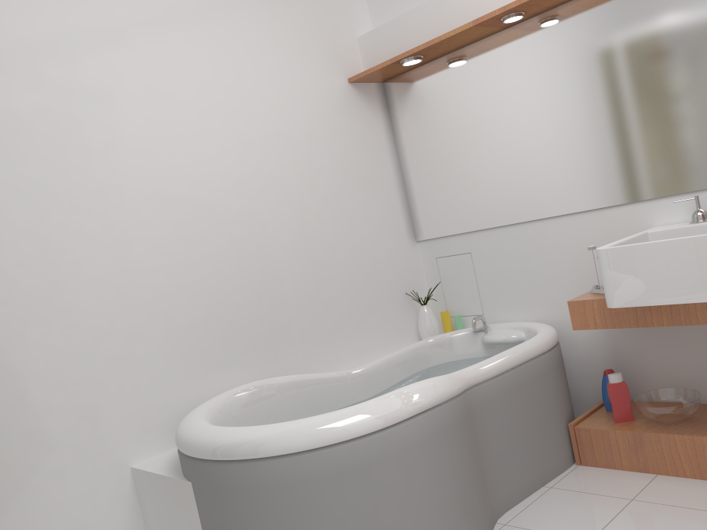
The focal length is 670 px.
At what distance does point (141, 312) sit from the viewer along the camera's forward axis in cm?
259

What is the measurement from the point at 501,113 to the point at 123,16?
1715mm

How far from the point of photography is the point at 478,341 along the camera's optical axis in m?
3.36

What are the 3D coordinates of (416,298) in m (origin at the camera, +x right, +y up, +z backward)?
(0.35, -0.18, -3.68)

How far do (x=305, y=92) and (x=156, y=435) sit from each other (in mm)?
1739

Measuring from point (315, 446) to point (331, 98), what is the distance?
200cm

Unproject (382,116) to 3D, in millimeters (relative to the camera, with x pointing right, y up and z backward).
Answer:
(158, 802, -3650)

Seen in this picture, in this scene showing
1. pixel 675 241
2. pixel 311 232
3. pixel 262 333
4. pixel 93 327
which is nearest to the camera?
pixel 675 241

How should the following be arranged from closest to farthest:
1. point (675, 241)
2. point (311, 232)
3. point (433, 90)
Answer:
point (675, 241)
point (311, 232)
point (433, 90)

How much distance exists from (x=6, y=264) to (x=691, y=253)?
2.28 m

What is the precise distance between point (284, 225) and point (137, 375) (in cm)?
96

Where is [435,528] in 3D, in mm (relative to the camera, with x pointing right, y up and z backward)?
(254, -814, -2071)

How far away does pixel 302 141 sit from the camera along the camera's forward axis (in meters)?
3.24

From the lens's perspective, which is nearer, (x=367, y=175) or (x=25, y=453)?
(x=25, y=453)

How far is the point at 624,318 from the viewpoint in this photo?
2.59 m

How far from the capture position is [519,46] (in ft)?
10.1

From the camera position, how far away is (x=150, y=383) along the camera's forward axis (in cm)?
259

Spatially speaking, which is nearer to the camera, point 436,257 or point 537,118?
point 537,118

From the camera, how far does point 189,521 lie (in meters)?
2.23

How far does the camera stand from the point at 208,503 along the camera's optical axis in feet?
6.88

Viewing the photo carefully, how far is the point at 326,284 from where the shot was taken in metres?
3.25

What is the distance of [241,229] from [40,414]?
1.10 metres

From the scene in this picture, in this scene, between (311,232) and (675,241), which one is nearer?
(675,241)
